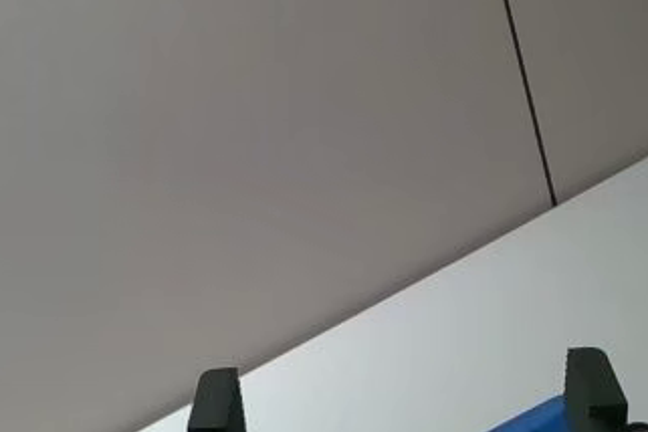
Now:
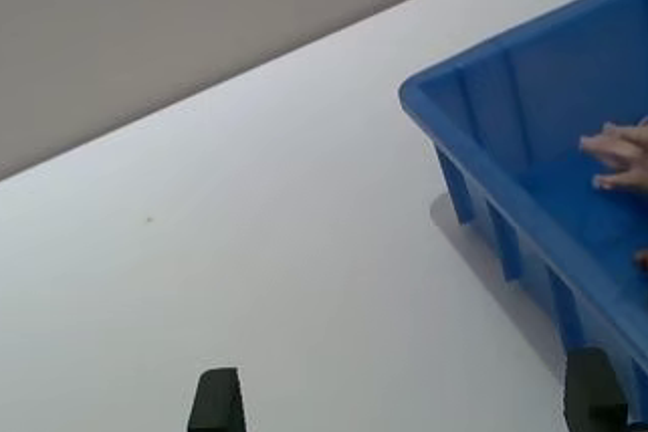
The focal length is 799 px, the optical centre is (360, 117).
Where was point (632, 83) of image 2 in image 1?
out of view
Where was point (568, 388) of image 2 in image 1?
on the gripper
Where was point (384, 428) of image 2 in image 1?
out of view
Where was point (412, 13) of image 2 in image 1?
[268, 387]
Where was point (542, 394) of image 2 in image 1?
out of view
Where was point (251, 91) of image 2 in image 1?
out of view
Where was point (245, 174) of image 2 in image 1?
out of view
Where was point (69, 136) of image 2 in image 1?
out of view
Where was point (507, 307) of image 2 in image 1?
out of view
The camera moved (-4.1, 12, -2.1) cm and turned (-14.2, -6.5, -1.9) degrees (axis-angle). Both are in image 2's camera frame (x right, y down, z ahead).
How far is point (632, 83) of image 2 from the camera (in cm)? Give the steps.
In image 1: out of view, so can't triangulate
Depth by eye ~ 37.6 cm
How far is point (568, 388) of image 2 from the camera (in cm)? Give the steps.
In image 1: it moves with the camera, so can't triangulate
Depth by eye ~ 17.4 cm
